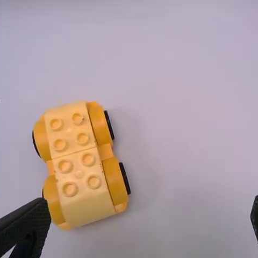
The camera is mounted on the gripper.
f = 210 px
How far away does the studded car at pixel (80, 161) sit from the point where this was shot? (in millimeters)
approximately 146 mm
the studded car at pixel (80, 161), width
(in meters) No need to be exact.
approximately 0.05 m
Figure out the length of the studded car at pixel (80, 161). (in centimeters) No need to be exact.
approximately 9 cm
